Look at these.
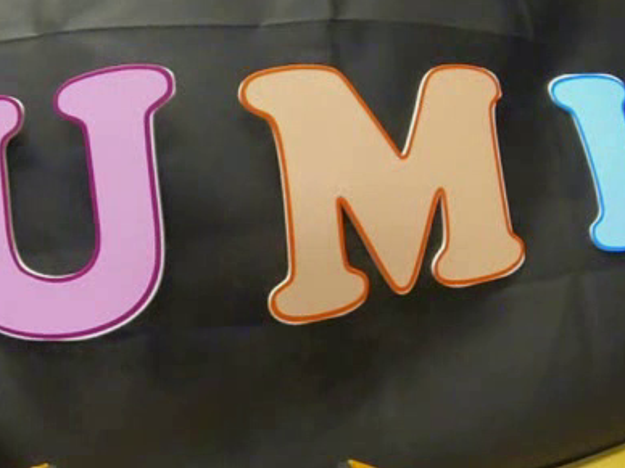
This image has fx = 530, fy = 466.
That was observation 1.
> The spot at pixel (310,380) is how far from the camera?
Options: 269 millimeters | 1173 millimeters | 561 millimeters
561 millimeters
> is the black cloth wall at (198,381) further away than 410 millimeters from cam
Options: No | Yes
Yes
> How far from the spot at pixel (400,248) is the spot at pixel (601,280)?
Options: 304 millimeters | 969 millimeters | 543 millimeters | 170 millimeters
304 millimeters
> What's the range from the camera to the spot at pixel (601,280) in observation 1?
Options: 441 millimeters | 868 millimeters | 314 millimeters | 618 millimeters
618 millimeters
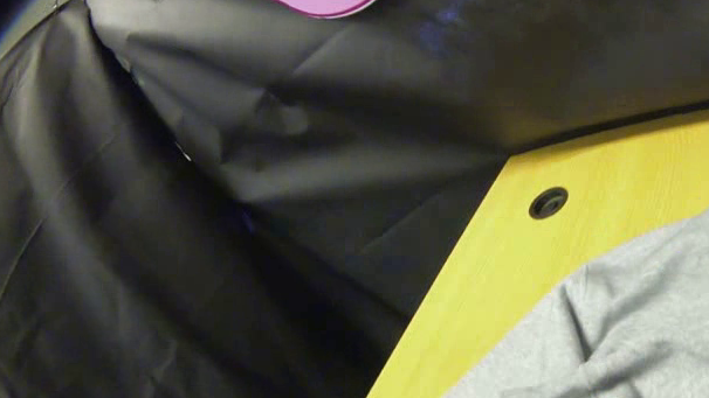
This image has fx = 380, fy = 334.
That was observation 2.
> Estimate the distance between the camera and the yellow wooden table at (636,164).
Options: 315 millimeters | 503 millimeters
315 millimeters
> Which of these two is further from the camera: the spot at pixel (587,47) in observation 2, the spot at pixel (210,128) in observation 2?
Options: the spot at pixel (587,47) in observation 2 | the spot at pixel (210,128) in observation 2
the spot at pixel (210,128) in observation 2
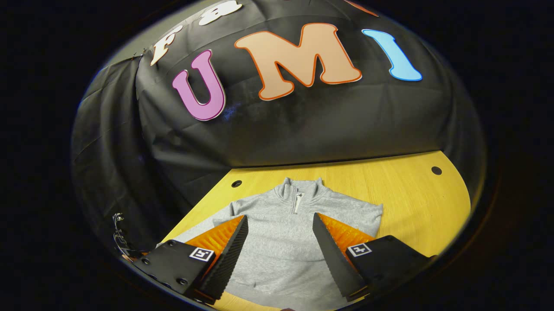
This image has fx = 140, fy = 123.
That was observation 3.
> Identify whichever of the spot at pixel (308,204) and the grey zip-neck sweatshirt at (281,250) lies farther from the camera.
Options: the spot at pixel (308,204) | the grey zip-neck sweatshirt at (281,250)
the spot at pixel (308,204)
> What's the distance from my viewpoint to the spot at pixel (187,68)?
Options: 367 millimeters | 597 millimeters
367 millimeters
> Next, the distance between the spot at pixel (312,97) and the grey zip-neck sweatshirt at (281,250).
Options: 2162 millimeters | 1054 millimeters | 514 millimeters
514 millimeters
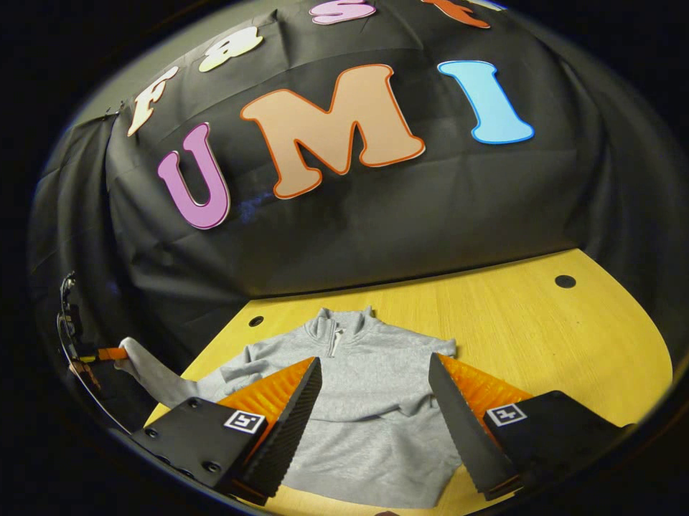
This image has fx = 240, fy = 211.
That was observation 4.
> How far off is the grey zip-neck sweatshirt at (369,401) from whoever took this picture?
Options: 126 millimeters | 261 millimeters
261 millimeters
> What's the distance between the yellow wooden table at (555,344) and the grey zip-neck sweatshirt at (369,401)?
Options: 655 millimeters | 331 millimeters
331 millimeters
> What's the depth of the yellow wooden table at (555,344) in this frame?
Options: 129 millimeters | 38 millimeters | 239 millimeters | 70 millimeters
239 millimeters
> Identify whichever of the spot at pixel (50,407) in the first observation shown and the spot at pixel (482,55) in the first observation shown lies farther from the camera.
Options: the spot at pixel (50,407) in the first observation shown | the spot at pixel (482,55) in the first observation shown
the spot at pixel (482,55) in the first observation shown
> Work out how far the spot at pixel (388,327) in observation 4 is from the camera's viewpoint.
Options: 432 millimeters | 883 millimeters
432 millimeters
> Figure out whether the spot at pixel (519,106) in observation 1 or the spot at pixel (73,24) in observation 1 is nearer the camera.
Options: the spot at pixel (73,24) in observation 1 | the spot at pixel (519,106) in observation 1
the spot at pixel (73,24) in observation 1
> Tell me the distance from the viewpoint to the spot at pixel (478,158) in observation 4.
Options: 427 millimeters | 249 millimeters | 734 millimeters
427 millimeters
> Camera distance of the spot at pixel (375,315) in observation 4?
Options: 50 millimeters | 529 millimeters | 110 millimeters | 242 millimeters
529 millimeters
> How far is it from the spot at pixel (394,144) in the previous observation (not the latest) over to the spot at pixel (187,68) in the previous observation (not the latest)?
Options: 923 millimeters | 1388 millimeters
923 millimeters
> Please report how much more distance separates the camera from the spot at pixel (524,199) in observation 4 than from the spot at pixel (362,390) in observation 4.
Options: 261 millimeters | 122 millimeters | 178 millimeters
122 millimeters
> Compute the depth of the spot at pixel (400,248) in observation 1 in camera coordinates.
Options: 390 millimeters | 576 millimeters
576 millimeters
